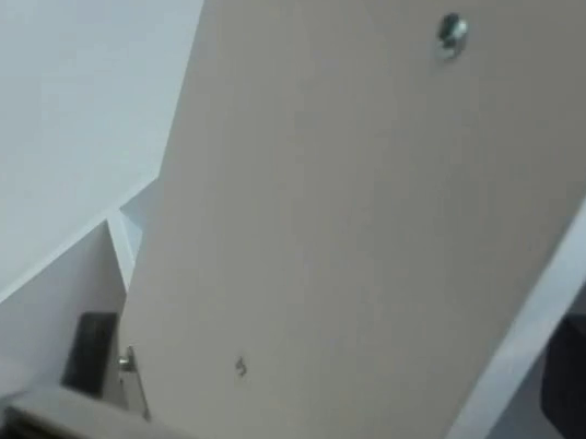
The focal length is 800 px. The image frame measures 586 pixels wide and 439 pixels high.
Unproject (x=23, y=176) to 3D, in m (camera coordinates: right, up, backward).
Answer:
(-0.167, 0.027, -0.481)

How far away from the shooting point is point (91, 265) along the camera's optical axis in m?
0.462

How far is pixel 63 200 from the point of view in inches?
19.68

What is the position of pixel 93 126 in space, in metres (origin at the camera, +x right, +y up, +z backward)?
(-0.122, 0.057, -0.477)

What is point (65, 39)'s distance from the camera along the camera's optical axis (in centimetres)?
44.3

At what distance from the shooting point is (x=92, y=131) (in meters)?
0.479

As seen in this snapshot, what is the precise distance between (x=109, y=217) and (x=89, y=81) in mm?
96

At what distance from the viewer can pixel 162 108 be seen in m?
0.487

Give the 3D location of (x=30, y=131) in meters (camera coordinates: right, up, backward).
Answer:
(-0.158, 0.053, -0.466)

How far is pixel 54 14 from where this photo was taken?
0.433 metres

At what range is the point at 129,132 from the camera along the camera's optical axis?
48.9 cm

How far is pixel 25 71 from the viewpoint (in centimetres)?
44.5

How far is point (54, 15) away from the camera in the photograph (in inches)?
17.07
